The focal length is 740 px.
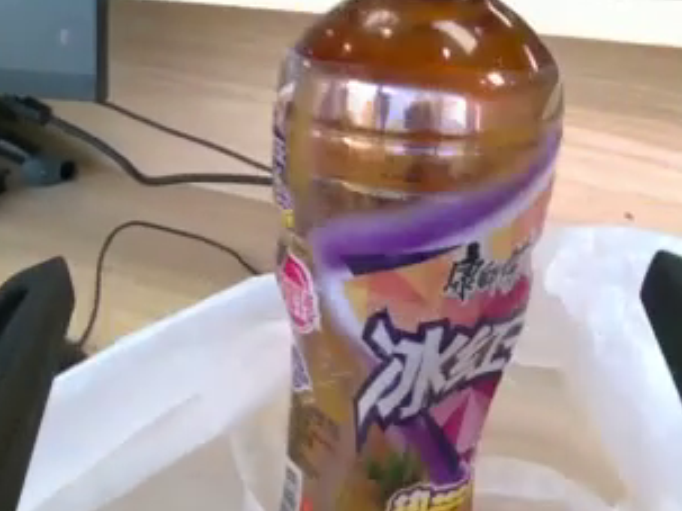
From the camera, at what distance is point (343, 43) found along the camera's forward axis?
0.156 meters

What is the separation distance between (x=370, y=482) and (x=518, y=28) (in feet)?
0.366

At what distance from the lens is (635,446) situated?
0.191m

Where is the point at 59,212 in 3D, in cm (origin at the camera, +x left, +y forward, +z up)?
(21.3, 55.8, 3.2)

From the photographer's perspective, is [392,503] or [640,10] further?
[640,10]

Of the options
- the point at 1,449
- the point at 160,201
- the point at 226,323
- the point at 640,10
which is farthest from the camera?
the point at 160,201

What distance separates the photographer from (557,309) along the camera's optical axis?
0.221 meters

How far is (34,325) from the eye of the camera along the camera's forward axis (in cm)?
10.3

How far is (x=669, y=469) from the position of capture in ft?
0.607

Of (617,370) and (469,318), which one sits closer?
(469,318)

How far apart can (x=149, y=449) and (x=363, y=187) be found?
140 mm

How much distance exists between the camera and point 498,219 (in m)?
0.154

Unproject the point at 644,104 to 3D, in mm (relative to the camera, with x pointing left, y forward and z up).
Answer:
(-176, 440, 86)

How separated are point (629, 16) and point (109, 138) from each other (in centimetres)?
43.3

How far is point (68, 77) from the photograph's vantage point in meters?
0.443

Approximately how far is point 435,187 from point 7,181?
55.0cm

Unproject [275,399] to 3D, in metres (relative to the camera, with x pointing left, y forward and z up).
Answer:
(0.025, 0.278, -0.056)

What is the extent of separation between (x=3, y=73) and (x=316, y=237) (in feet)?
1.189

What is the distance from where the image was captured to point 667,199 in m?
0.455

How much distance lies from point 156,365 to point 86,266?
26.6cm

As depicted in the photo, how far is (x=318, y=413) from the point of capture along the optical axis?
0.601 ft

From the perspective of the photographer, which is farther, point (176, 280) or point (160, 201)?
point (160, 201)

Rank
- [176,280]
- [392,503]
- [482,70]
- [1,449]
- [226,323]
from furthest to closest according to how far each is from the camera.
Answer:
1. [176,280]
2. [226,323]
3. [392,503]
4. [482,70]
5. [1,449]
